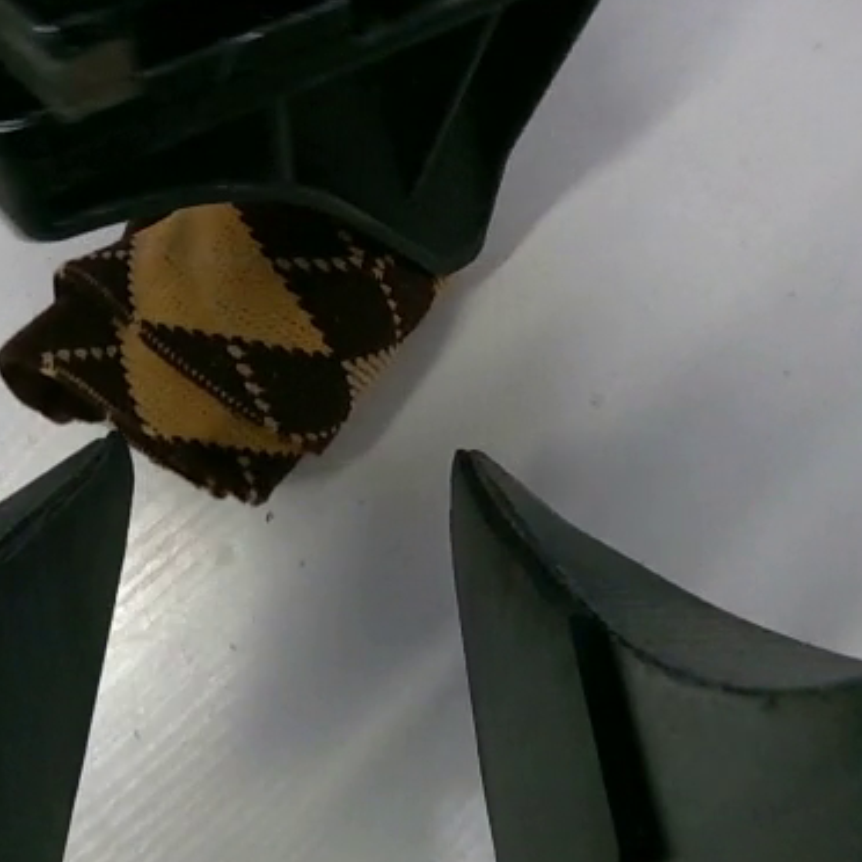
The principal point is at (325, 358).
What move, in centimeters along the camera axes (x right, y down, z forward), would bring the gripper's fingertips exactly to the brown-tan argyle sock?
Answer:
-1.2, -2.3, 2.3
